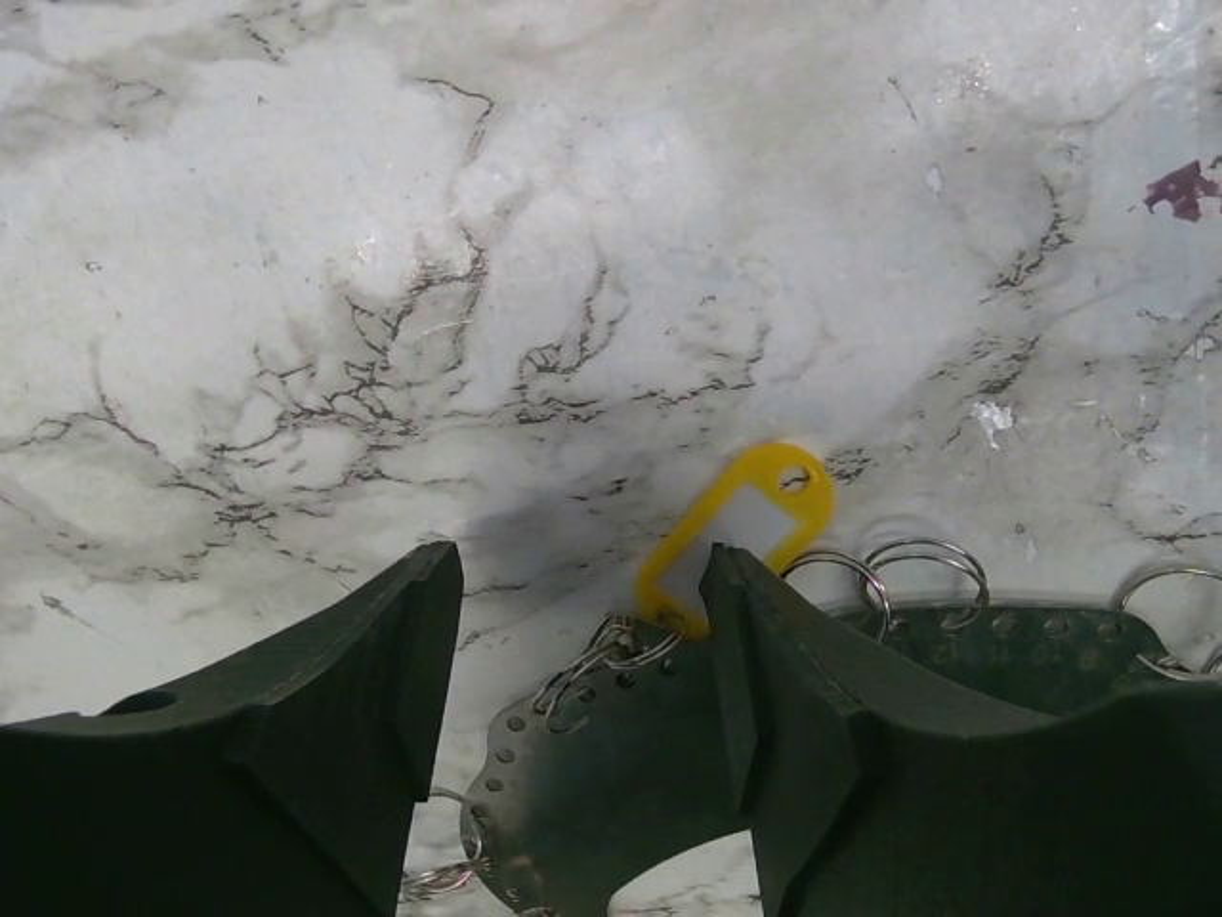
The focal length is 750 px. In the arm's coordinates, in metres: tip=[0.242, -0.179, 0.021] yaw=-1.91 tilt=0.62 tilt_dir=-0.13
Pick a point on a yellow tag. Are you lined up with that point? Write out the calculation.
Yellow tag: pixel (743, 533)
Where the gripper would land if lowered straight down: (591, 546)
Error right in the picture: about 0.031 m
Error up in the picture: about 0.005 m
Picture right, in the arm's axes = (cos(yaw), sin(yaw)) = (cos(-1.91), sin(-1.91)) = (-0.333, -0.943)
Picture up, in the arm's axes = (-sin(yaw), cos(yaw)) = (0.943, -0.333)
Move = error right * picture right + error up * picture up = 0.031 * (-0.333, -0.943) + 0.005 * (0.943, -0.333) = (-0.006, -0.031) m
Goal = tip + move = (0.242, -0.179) + (-0.006, -0.031) = (0.236, -0.210) m
Distance to move = sqrt((-0.006)^2 + (-0.031)^2) = 0.032 m
Lined up (within 0.02 m)? 0.032 >= 0.02, so no
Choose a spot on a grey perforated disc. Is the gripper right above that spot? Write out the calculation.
Grey perforated disc: pixel (611, 784)
Where the gripper would land if lowered straight down: (591, 546)
Error right in the picture: about 0.004 m
Error up in the picture: about -0.060 m
Picture right, in the arm's axes = (cos(yaw), sin(yaw)) = (cos(-1.91), sin(-1.91)) = (-0.333, -0.943)
Picture up, in the arm's axes = (-sin(yaw), cos(yaw)) = (0.943, -0.333)
Move = error right * picture right + error up * picture up = 0.004 * (-0.333, -0.943) + (-0.060) * (0.943, -0.333) = (-0.058, 0.016) m
Goal = tip + move = (0.242, -0.179) + (-0.058, 0.016) = (0.184, -0.163) m
Distance to move = sqrt((-0.058)^2 + 0.016^2) = 0.060 m
Lined up (within 0.02 m)? 0.060 >= 0.02, so no
